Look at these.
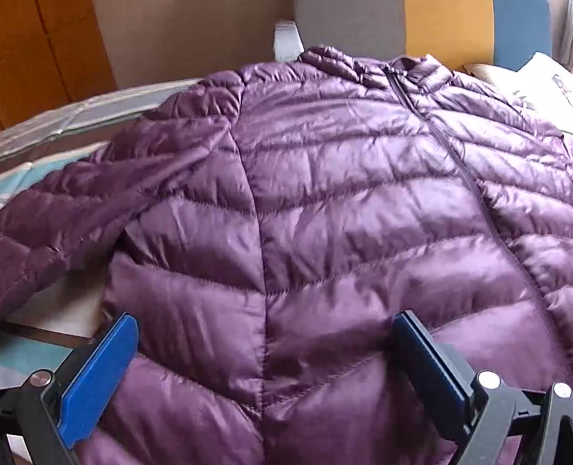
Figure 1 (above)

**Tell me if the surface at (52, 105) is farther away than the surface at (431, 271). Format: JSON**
{"value": true}

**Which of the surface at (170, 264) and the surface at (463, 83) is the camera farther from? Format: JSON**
{"value": "surface at (463, 83)"}

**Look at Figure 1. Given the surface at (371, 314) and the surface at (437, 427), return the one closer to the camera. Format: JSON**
{"value": "surface at (437, 427)"}

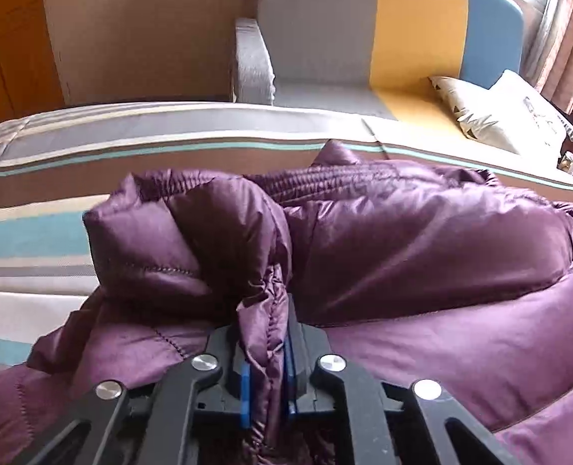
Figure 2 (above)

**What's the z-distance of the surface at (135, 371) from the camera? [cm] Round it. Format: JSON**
{"value_cm": 8}

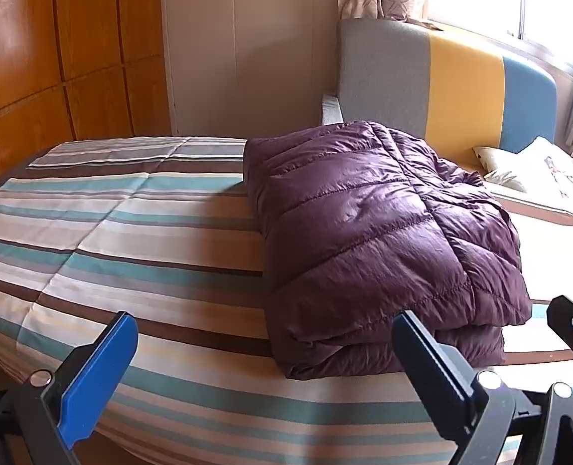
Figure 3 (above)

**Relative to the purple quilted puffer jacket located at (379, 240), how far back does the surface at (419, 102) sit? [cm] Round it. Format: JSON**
{"value_cm": 85}

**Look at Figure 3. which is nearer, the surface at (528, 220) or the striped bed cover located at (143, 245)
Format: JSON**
{"value": "striped bed cover located at (143, 245)"}

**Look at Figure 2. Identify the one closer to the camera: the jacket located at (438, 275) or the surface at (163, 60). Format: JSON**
{"value": "jacket located at (438, 275)"}

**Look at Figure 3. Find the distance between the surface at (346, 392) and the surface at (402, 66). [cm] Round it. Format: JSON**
{"value_cm": 119}

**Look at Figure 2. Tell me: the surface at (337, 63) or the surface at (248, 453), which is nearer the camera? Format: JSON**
{"value": "surface at (248, 453)"}

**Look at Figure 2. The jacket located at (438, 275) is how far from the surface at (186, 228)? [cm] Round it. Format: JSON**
{"value_cm": 11}

